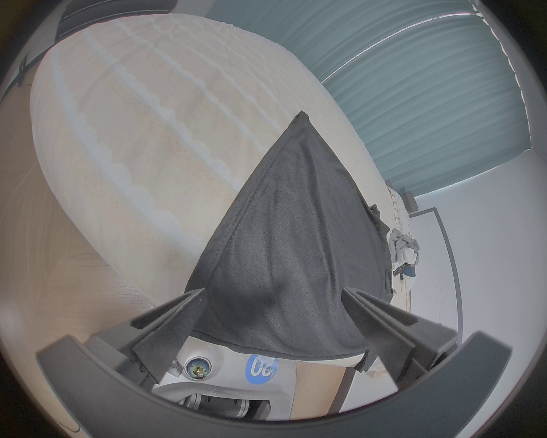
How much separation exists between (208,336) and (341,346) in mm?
234

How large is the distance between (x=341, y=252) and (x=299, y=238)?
111 mm

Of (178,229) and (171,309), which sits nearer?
(171,309)

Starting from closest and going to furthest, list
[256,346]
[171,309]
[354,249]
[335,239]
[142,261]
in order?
[171,309]
[142,261]
[256,346]
[335,239]
[354,249]

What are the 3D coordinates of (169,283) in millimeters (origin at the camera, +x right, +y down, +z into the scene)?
(-81, 50, 97)

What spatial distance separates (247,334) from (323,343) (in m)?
0.136

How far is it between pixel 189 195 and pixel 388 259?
2.068 ft

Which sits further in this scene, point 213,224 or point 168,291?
point 213,224

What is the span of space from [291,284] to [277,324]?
0.046 metres

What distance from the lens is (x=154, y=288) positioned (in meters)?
0.091

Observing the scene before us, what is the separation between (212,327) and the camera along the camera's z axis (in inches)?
4.14

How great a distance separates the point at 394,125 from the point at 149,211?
185.7 centimetres

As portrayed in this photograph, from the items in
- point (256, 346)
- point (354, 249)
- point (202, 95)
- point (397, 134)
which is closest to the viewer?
point (256, 346)

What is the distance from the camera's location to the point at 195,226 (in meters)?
0.117

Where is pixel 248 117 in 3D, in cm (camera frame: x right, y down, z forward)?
(-3.6, -15.2, 19.4)

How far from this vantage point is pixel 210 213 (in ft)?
0.422

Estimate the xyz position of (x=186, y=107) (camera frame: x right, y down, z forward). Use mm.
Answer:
(-99, -129, 131)

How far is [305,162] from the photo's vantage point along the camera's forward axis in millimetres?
243

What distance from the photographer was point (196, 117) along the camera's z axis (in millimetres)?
138

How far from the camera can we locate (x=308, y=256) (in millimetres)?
182

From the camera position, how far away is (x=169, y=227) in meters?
0.103

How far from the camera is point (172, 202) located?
108 mm
